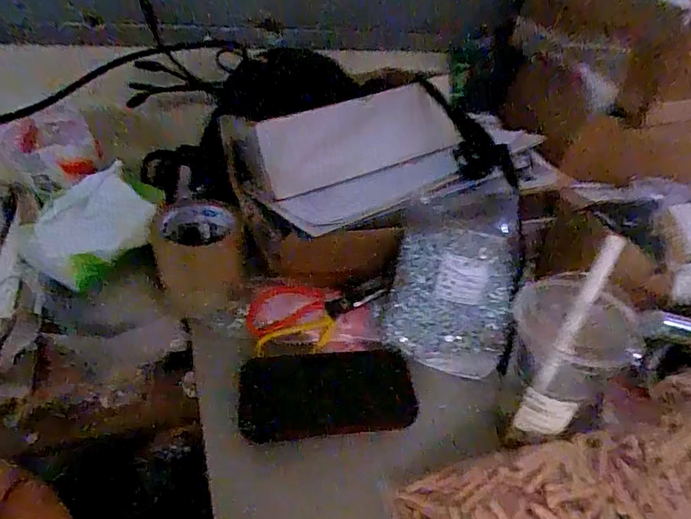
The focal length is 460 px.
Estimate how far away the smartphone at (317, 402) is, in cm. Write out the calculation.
Opposite edges: (237, 401), (414, 390)
True size across the line of sight ~ 19.9 cm
Size in the image = sqrt((414 - 237)**2 + (401 - 390)**2) = 177 px
Distance from the camera = focal length * true size / size in the image = 460 * 19.9 / 177 = 51.7 cm
